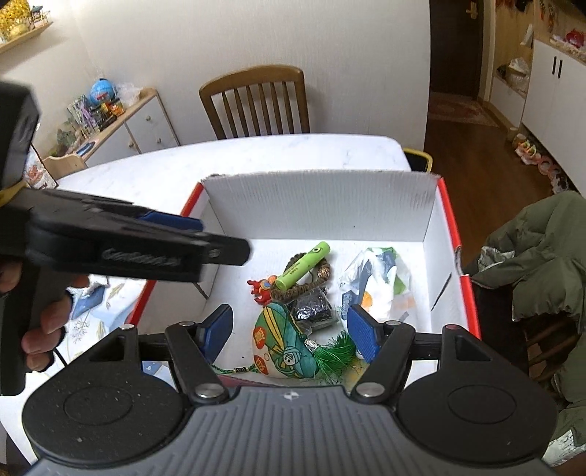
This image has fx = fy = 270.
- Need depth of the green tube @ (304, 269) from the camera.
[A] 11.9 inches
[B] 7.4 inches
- [A] 11.9 inches
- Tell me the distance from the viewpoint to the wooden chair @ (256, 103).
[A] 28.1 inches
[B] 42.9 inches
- [B] 42.9 inches
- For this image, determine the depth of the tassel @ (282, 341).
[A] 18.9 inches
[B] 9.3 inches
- [B] 9.3 inches
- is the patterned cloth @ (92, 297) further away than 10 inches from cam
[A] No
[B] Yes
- [B] Yes
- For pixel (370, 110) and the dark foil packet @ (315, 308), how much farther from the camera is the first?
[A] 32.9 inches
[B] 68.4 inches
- [A] 32.9 inches
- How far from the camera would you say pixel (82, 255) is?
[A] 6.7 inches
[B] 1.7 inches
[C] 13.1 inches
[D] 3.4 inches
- [D] 3.4 inches
